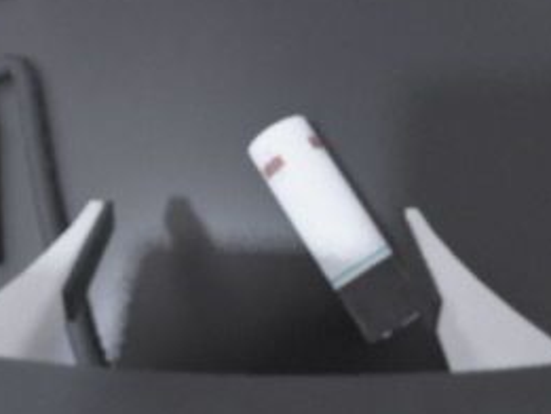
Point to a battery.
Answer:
(336, 229)

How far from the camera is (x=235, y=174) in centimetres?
14.5

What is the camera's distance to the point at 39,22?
15.8 cm

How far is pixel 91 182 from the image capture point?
149mm

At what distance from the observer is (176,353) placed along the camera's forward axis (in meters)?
0.141
